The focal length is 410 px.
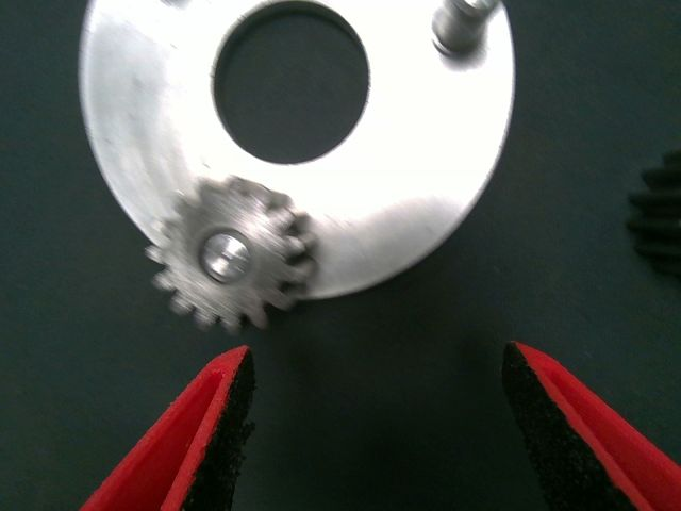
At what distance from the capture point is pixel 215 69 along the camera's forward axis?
0.431 feet

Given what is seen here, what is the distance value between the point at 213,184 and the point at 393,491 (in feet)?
0.402

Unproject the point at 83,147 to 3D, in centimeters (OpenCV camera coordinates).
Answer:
(-9.1, -4.1, 14.2)

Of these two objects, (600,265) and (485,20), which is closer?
(485,20)

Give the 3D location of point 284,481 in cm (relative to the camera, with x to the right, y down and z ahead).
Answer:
(-2.2, 8.1, 15.0)

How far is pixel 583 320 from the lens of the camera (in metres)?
0.137

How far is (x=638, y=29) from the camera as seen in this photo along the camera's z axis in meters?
0.126

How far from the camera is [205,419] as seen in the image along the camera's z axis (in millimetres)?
72

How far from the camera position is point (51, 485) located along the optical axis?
6.18 inches

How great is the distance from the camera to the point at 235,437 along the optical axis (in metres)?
0.079

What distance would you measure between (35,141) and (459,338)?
0.535 feet

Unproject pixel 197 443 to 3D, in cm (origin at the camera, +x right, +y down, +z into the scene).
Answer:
(-2.4, 3.0, 6.7)

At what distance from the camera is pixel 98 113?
0.133m

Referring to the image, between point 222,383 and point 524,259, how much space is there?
10.3 centimetres

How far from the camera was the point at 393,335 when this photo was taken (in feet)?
0.463

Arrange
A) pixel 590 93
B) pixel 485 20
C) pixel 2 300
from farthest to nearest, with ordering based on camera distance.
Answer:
pixel 2 300, pixel 590 93, pixel 485 20

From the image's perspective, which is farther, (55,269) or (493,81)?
(55,269)

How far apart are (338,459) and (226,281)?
0.081m

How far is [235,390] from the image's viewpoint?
0.270 ft

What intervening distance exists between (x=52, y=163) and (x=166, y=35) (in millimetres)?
61

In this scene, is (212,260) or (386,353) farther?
(386,353)

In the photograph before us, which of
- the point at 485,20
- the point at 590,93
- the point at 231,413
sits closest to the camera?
the point at 231,413

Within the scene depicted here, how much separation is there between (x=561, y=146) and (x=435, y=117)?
0.043 metres
